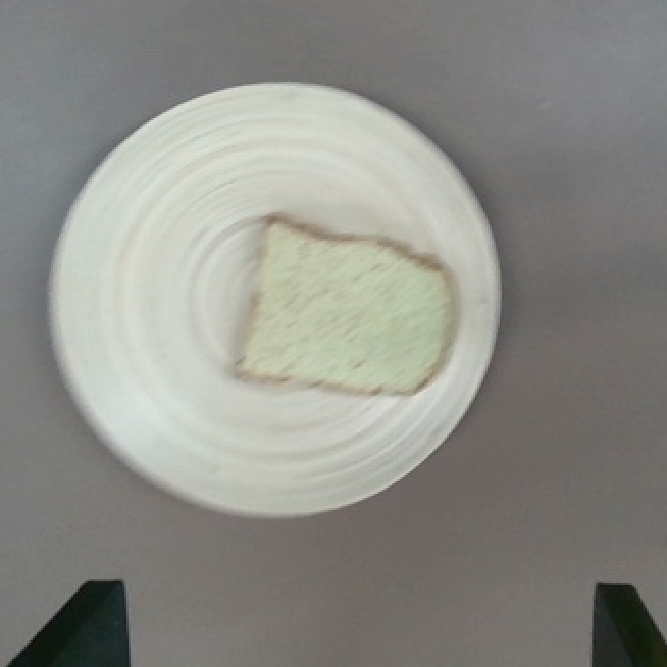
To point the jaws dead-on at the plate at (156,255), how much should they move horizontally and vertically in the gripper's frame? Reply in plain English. Move 0.168m left and 0.080m up.
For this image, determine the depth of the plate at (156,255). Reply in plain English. The camera is 0.552m from the plate at (156,255).
